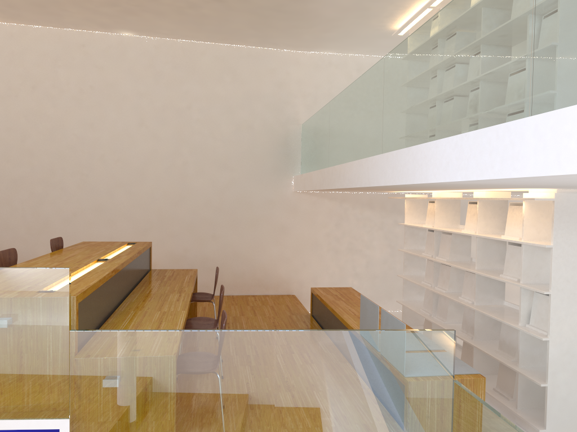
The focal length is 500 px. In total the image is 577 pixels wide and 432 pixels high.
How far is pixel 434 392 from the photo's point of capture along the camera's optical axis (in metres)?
2.66

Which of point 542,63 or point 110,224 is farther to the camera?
point 110,224

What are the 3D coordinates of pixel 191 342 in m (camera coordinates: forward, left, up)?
(2.57, 0.50, -0.65)

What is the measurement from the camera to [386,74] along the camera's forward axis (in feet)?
12.2

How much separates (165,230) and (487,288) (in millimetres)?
4443

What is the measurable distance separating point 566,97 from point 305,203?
571 centimetres

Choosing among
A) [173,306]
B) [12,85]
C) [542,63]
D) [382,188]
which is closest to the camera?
[542,63]

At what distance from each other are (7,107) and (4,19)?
1.15 meters

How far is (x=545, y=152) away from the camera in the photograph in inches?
68.8

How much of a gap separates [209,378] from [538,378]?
250 cm

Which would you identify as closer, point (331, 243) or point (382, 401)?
point (382, 401)

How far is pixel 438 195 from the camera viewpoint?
5402 millimetres

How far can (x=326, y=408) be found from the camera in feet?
8.61

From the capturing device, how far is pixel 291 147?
7391 mm

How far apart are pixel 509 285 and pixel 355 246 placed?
2.63 meters

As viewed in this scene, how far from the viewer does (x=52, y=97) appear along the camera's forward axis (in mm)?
6886

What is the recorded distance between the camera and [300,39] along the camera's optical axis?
6.81 metres

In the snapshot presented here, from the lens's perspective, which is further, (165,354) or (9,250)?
(9,250)

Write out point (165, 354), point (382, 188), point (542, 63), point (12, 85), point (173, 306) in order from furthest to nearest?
point (12, 85) → point (382, 188) → point (173, 306) → point (165, 354) → point (542, 63)

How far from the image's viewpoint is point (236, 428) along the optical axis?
2598mm

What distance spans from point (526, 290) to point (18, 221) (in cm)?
634

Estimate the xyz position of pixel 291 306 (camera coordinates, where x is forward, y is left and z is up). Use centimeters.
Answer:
(665, -4, -121)

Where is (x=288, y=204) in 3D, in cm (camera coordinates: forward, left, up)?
(742, 0, 17)
